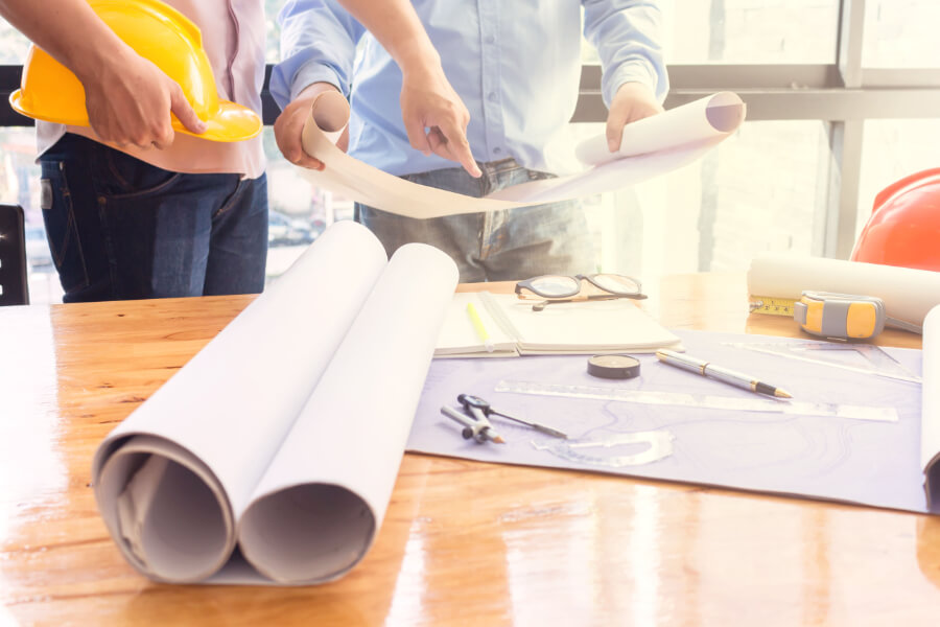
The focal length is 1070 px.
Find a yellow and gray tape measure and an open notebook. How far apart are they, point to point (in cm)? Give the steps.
Yellow and gray tape measure: pixel (835, 314), depth ≈ 99.3 cm
Open notebook: pixel (547, 327), depth ≈ 100.5 cm
Offset in the image plane ≈ 26.7 cm
Depth offset = 100.5 - 99.3 = 1.2 cm
Straight-line distance = √(offset in the image plane² + depth offset²) = √(26.7² + 1.2²) = 26.7 cm
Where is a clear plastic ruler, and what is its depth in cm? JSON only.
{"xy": [702, 399], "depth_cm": 82.8}
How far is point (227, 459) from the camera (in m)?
0.619
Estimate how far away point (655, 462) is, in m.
0.732
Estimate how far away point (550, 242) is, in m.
1.411
